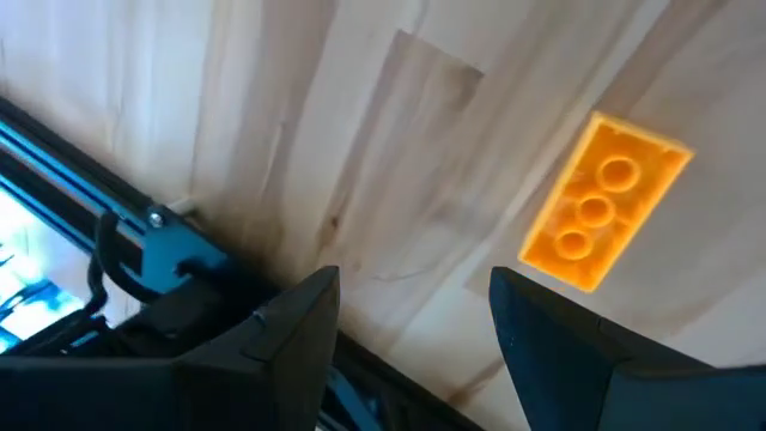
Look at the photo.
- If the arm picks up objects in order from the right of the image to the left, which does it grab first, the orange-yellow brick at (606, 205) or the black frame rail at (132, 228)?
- The orange-yellow brick.
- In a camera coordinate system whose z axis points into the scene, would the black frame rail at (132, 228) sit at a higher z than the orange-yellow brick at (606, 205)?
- Yes.
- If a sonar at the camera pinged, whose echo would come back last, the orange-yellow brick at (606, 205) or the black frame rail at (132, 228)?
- The black frame rail.
